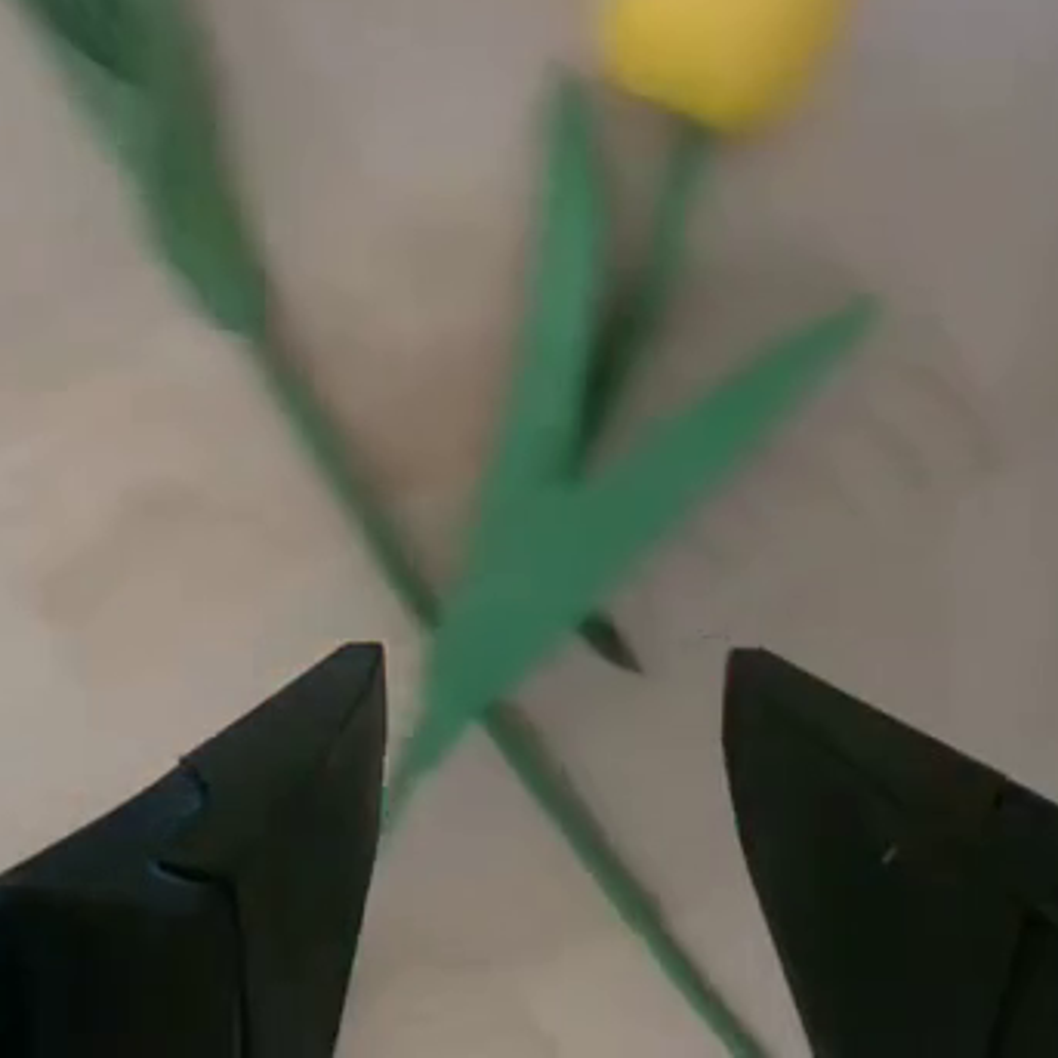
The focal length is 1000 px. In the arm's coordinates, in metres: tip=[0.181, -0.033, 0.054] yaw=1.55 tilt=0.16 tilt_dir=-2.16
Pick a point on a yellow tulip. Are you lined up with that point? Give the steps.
Yellow tulip: at (726, 26)
Spot straight below the gripper: (580, 513)
Gap right in the image ≈ 0.018 m
Gap up in the image ≈ 0.074 m
Image right, in the arm's axes = (cos(yaw), sin(yaw)) = (cos(1.55), sin(1.55)) = (0.021, 1.000)
Image up, in the arm's axes = (-sin(yaw), cos(yaw)) = (-1.000, 0.021)
Move = gap right × image right + gap up × image up = 0.018 × (0.021, 1.000) + 0.074 × (-1.000, 0.021) = (-0.074, 0.020) m
Target = tip + move = (0.181, -0.033) + (-0.074, 0.020) = (0.107, -0.013) m
Length of the move = √((-0.074)² + 0.020²) = 0.077 m
Lined up (within 0.02 m)? 0.077 ≥ 0.02, so no
